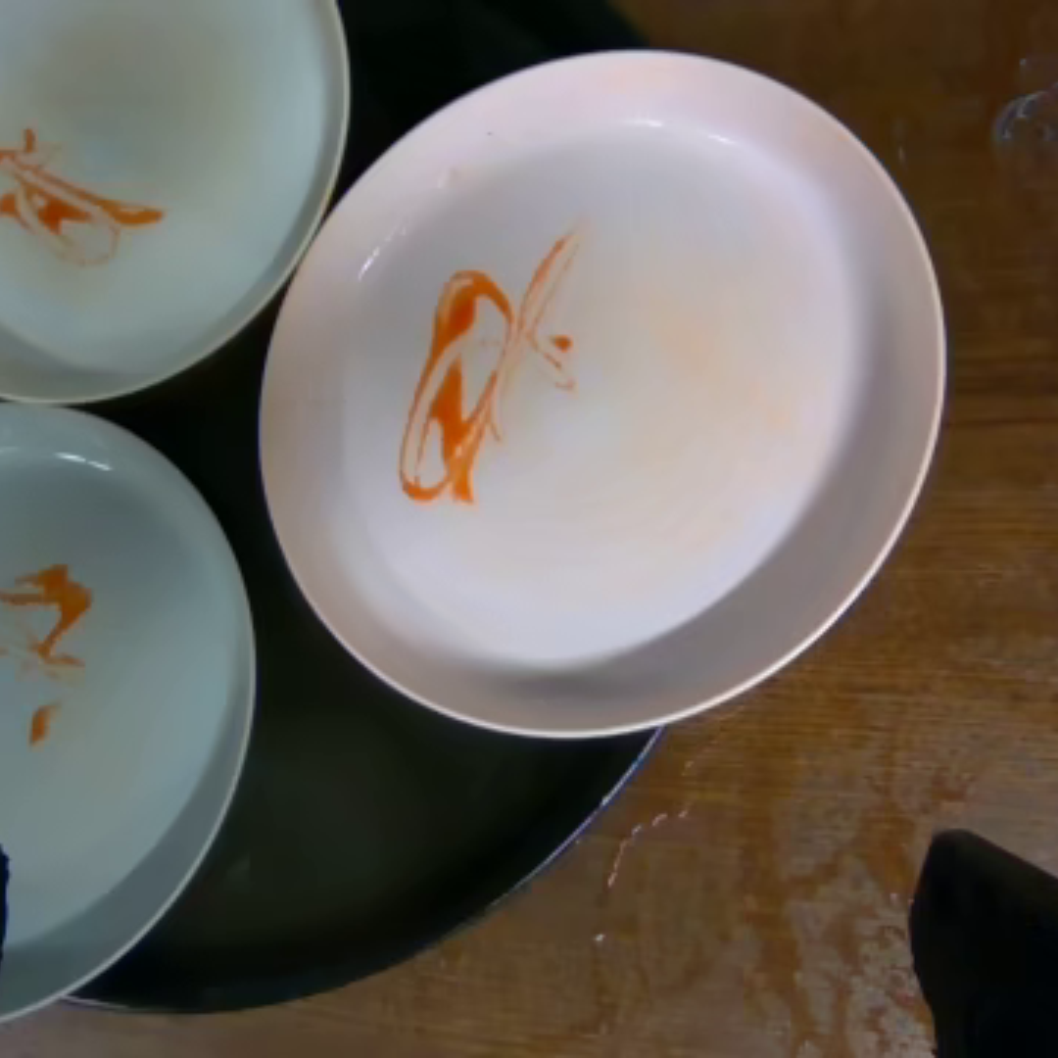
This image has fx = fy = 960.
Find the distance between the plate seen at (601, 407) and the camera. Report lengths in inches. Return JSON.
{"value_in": 10.7}
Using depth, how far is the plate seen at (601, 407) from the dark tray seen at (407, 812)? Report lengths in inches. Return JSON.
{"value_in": 5.2}
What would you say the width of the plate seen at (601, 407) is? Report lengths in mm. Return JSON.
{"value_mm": 184}
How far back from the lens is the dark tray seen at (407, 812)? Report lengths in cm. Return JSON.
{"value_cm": 28.1}
